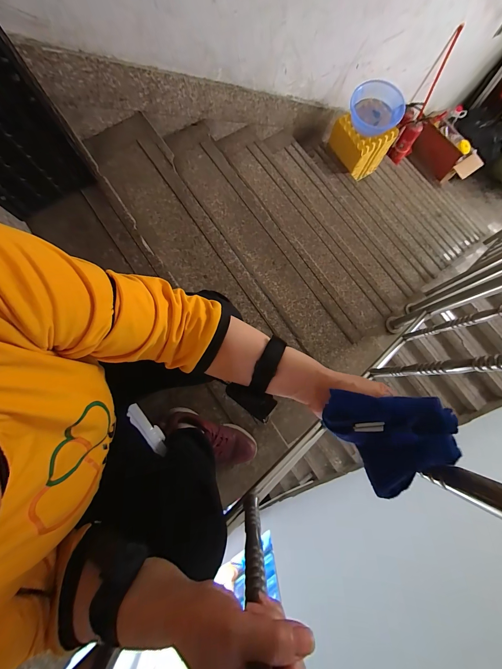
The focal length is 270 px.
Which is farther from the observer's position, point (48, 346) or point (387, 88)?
point (387, 88)

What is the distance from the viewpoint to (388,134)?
1883 mm

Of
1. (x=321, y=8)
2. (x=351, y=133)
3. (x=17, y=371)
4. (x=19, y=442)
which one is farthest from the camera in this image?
(x=351, y=133)

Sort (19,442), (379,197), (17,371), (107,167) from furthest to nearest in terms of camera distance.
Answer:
(379,197) → (107,167) → (19,442) → (17,371)

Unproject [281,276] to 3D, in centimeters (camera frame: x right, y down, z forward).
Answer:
(14.1, -26.8, 122.8)

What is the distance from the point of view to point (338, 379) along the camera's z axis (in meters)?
0.312

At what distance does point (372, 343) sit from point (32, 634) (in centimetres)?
122.8

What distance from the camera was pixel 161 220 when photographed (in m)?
1.084

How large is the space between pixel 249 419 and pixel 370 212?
187.8 cm

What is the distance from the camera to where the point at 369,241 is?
168.3 cm

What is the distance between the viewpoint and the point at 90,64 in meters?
0.974

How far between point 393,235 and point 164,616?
90.04 inches

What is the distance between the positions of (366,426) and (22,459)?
1.021 feet

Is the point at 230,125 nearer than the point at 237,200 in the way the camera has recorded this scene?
No

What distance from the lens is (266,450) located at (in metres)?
0.768

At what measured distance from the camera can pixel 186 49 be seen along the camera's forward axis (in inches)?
44.02

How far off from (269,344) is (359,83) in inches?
100.51

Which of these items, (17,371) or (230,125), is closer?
(17,371)

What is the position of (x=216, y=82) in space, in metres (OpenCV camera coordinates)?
(-0.173, -1.258, 1.329)

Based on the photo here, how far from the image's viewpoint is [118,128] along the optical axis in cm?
119.6

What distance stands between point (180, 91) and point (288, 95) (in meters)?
0.799

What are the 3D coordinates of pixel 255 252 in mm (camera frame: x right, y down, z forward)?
(20, -387, 1258)

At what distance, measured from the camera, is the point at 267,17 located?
3.904 ft
